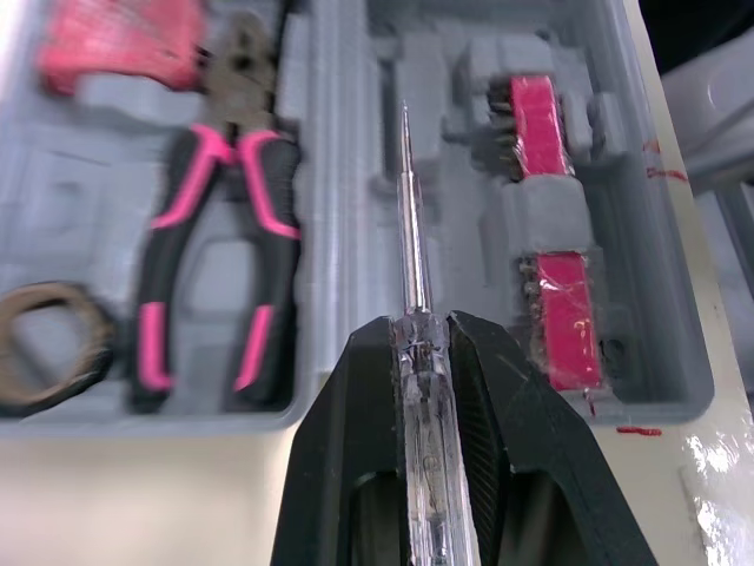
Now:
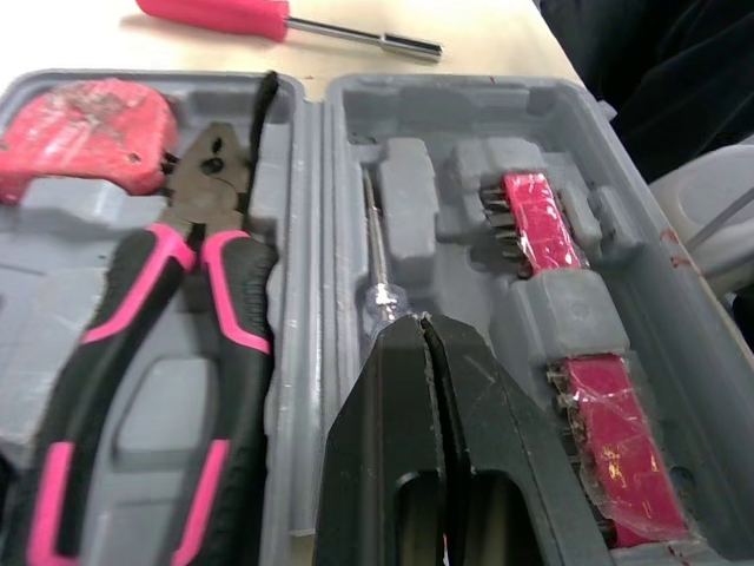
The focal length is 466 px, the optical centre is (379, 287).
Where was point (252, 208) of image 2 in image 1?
[278, 107]
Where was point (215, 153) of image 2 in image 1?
[242, 49]
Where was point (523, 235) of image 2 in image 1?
[519, 140]
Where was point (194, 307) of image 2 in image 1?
[235, 196]
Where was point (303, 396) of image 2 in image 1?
[325, 276]
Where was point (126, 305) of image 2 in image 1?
[181, 198]
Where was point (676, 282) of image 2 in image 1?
[647, 191]
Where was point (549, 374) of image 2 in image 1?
[522, 265]
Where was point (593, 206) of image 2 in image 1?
[591, 112]
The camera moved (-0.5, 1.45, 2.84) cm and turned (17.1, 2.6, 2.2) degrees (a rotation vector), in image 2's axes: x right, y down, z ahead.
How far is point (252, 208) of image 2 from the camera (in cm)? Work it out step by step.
Same point in image 1: (278, 107)
Lens distortion: small
Without the rotation = (278, 107) rotated by (-17.1, -2.6, -2.2) degrees = (259, 257)
Disparity in y = 257 - 208 = 49 px
Pixels from centre = 257 - 287 = -30 px
Depth = (focal length * move down - pixels from centre * move ahead) / disparity = (466 * 1.45 - (-30) * 2.84) / 49 = (675.7 - (-85.2)) / 49 = 760.9 / 49 = 15.5 cm
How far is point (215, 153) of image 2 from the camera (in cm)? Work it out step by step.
Same point in image 1: (242, 49)
Lens distortion: small
Without the rotation = (242, 49) rotated by (-17.1, -2.6, -2.2) degrees = (227, 208)
Disparity in y = 208 - 153 = 55 px
Pixels from centre = 208 - 287 = -79 px
Depth = (focal length * move down - pixels from centre * move ahead) / disparity = (466 * 1.45 - (-79) * 2.84) / 55 = (675.7 - (-224.36)) / 55 = 900.06 / 55 = 16.4 cm
